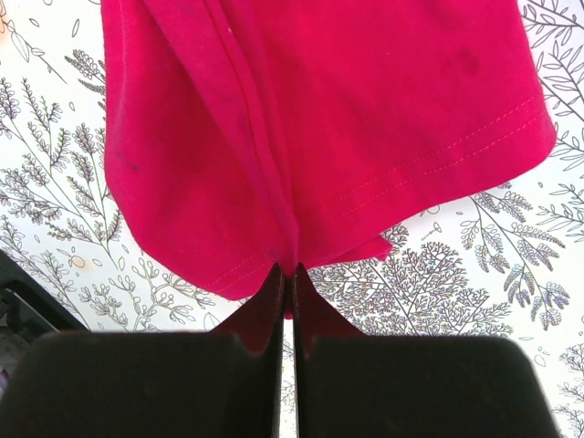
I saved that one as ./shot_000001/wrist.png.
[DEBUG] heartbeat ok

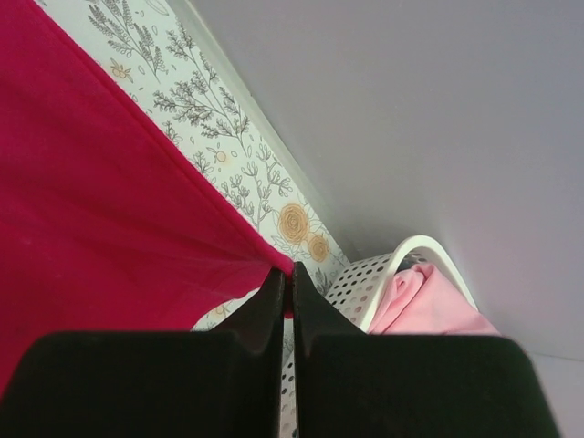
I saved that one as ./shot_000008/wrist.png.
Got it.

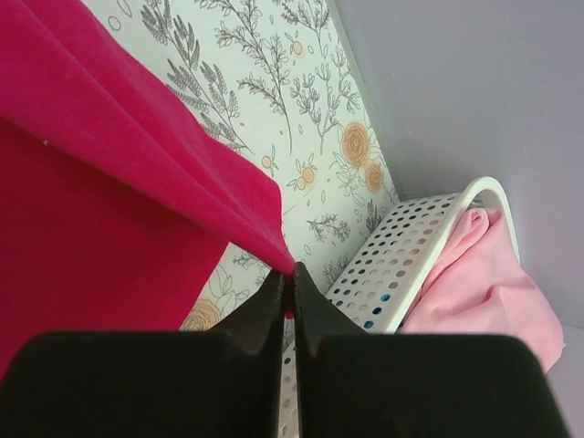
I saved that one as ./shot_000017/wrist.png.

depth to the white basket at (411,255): 26.3 cm
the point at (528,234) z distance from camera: 35.5 cm
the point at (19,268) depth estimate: 17.4 cm
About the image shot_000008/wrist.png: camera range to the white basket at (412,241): 32.9 cm
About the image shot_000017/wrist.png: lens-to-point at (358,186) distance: 32.6 cm
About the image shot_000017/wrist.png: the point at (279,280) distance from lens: 11.9 cm
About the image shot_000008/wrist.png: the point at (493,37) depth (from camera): 21.7 cm
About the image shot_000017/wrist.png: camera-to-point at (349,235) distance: 32.2 cm
